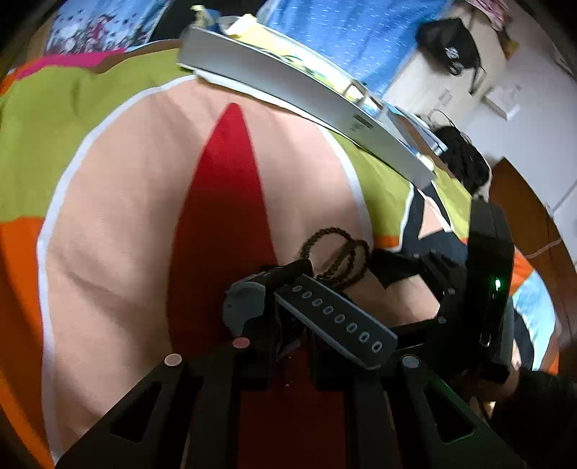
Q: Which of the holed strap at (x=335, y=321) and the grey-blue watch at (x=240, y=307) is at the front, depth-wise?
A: the holed strap
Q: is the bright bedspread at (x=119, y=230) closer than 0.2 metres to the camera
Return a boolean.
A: true
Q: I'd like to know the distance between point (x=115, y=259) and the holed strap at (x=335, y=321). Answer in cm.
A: around 10.9 centimetres
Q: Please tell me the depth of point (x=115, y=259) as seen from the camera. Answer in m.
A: around 0.087 metres
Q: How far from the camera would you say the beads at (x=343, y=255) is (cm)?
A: around 19.6 centimetres
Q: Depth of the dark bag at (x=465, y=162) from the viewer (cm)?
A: around 74.1 centimetres
